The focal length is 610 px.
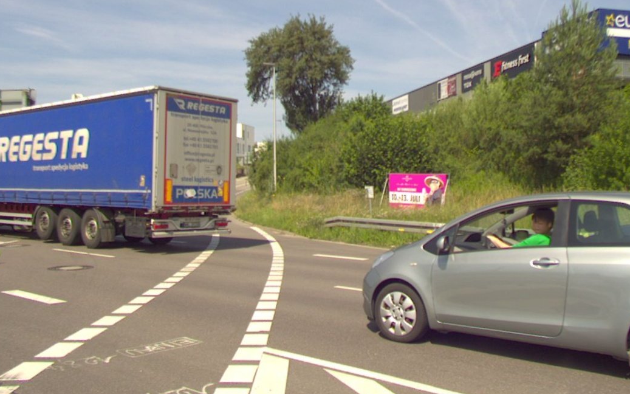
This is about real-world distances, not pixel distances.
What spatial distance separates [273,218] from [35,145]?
9.56 m

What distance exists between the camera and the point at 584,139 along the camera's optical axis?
2569 cm

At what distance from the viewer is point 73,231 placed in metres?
16.8

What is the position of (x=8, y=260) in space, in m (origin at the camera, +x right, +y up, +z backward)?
(-6.76, -1.35, -13.54)

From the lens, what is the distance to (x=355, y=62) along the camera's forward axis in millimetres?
55378

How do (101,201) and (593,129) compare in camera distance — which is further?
(593,129)

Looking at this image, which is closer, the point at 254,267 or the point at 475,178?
the point at 254,267

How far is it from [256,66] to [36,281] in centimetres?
4562

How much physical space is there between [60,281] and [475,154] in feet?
88.2

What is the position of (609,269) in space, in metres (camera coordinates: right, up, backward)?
(2.30, -0.55, -4.71)

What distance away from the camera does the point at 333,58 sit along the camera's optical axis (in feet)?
172

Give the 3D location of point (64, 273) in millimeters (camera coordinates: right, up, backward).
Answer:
(-4696, -1395, -11519)

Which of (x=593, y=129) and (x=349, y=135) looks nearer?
(x=593, y=129)

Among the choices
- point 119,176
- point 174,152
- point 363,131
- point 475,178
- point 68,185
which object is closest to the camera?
point 174,152

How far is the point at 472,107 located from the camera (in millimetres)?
30214

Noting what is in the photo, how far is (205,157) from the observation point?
47.5 ft

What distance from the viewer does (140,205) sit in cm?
1471

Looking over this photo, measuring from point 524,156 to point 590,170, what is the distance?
3070 millimetres

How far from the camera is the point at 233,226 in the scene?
15.6m

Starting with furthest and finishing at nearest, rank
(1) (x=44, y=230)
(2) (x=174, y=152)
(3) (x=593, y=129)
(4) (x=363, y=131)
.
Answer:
(4) (x=363, y=131), (3) (x=593, y=129), (1) (x=44, y=230), (2) (x=174, y=152)

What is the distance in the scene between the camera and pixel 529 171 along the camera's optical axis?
29786 millimetres

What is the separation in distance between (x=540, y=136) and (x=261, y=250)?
49.0ft

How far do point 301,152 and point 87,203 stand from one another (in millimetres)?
22537
